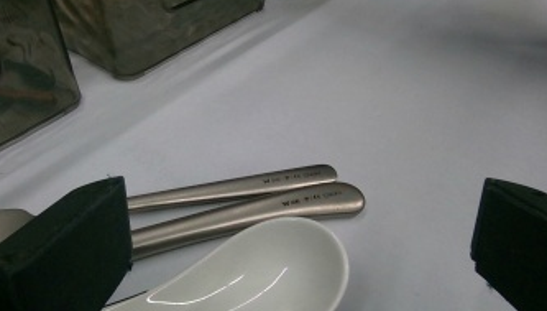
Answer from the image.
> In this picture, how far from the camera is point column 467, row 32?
Depth: 31.9 centimeters.
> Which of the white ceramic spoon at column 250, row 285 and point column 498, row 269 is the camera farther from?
It would be the white ceramic spoon at column 250, row 285.
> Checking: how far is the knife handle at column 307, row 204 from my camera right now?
Estimated at 15.9 centimeters.
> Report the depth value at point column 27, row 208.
14.6 centimeters or so.
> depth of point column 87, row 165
Roughly 16.5 centimeters.
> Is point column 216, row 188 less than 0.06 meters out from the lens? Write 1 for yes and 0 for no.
0
